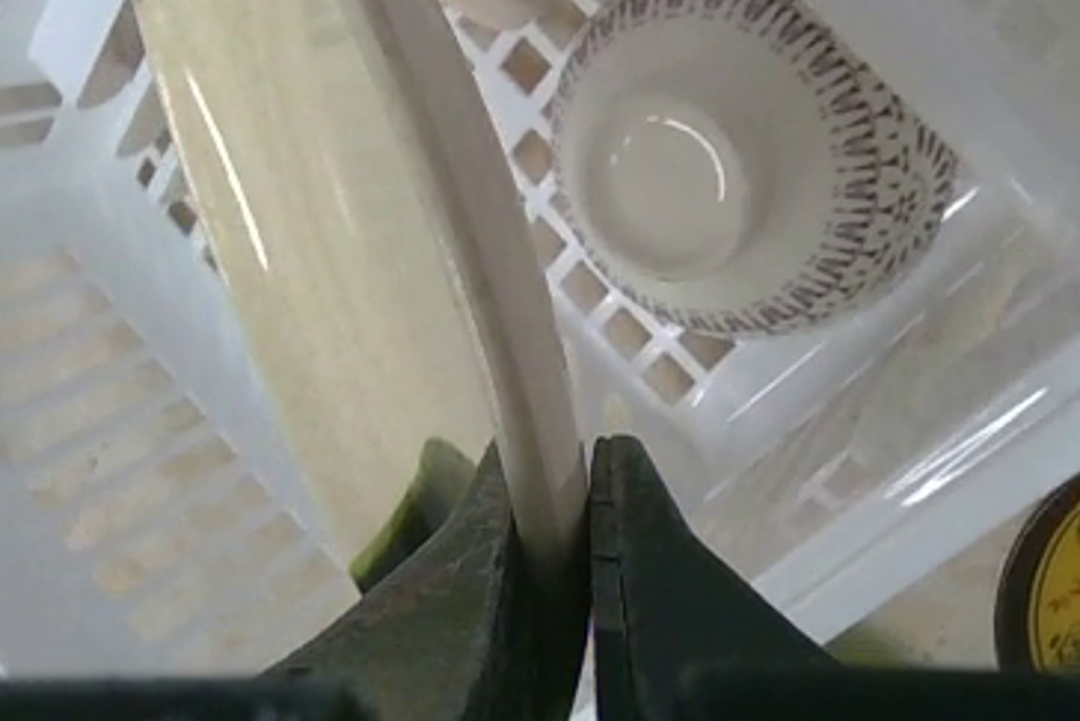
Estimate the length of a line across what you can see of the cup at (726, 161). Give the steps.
Physical size ≈ 10.1 cm
Edges: (590, 25), (867, 302)
Size in the image = √((867 − 590)² + (302 − 25)²) = 392 px
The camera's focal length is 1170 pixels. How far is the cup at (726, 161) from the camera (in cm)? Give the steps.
Depth = focal length × physical size / size in the image = 1170 × 10.1 / 392 = 30.1 cm
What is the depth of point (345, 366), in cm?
19.4
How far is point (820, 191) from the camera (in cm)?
28.3
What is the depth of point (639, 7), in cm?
29.6
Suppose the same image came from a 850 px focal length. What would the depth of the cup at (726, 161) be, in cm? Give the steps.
Depth = focal length × physical size / size in the image = 850 × 10.1 / 392 = 21.9 cm
